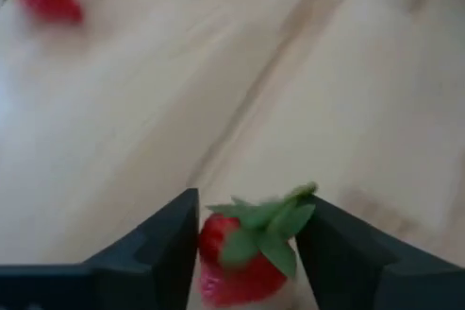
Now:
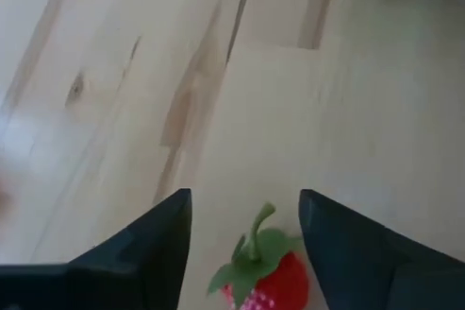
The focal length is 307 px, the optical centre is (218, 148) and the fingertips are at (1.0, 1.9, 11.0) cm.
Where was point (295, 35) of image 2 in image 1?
[400, 1]
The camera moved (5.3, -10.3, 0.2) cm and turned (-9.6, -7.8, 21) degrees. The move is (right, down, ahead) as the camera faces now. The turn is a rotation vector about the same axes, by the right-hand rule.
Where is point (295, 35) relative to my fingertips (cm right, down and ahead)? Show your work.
Same point in image 1: (400, 1)
Lens distortion: small
Without the rotation = (400, 1) rotated by (9.6, 7.8, -21) degrees = (397, -165)
Shift in y = -165 − 35 = -200 px
Pixels from centre = -165 − 148 = -313 px
Depth = (focal length × move down − pixels from centre × move ahead) ÷ shift = (307 × (-10.3) − (-313) × 0.2) ÷ (-200) = (-3162.1 − (-62.6)) ÷ (-200) = -3099.5 ÷ (-200) = 15.5 cm
Right of the camera = (x − centre x) × depth ÷ focal length = (295 − 218) × 15.5 ÷ 307 = 3.9 cm
Down from the camera = (y − centre y) × depth ÷ focal length = (35 − 148) × 15.5 ÷ 307 = -5.7 cm
From the fingertips = (right, down, depth) − fingertips = (3.9, -5.7, 15.5) − (1.0, 1.9, 11.0) = (2.9, -7.6, 4.5) cm
Would the fingertips close on that exact spot? no
